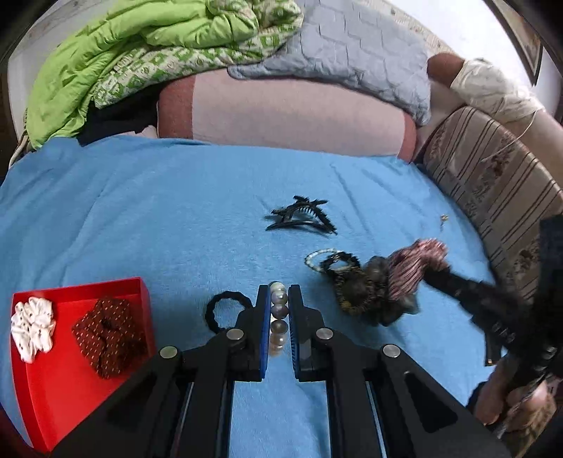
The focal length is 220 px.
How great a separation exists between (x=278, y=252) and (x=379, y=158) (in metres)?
0.496

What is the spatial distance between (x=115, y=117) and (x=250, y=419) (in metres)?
0.665

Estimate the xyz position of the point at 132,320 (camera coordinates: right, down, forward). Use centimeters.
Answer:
(-15.5, 9.0, 17.5)

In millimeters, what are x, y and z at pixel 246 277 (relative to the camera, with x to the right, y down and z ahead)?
(-42, 53, 268)

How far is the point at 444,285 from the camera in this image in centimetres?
14.2

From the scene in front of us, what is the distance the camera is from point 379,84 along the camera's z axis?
0.456 m

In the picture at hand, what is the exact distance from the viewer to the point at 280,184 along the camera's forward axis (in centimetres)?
40.1

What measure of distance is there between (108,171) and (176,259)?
27.2 cm

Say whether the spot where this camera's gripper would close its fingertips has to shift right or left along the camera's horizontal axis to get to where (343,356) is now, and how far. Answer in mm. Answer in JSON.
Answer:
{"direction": "right", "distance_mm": 21}

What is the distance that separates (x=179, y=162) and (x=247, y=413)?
17.03 inches

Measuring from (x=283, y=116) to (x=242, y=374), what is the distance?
525 mm

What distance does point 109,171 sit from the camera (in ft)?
1.048

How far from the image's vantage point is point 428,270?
0.157 metres

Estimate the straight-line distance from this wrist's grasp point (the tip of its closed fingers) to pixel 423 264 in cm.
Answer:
13.0

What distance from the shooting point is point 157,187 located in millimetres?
330

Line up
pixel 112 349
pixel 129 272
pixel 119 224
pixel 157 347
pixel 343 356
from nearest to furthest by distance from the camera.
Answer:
pixel 343 356 → pixel 112 349 → pixel 157 347 → pixel 129 272 → pixel 119 224

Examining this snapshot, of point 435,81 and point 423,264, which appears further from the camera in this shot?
point 435,81

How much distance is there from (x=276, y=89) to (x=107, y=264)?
492mm

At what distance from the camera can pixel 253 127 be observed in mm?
471

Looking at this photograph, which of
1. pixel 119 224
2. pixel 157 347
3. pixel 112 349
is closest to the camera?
pixel 112 349

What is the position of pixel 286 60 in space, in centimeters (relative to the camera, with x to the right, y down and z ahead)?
(1.5, -39.7, 37.1)

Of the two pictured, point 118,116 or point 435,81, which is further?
point 435,81

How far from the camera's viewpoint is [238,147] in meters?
0.473

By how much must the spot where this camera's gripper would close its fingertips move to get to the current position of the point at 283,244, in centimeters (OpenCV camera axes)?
(0.5, -2.2, 18.3)

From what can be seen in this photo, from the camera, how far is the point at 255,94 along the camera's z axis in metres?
0.423

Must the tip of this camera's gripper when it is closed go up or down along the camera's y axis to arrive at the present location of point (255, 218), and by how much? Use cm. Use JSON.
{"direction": "up", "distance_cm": 6.1}

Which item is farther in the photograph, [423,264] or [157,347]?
[157,347]
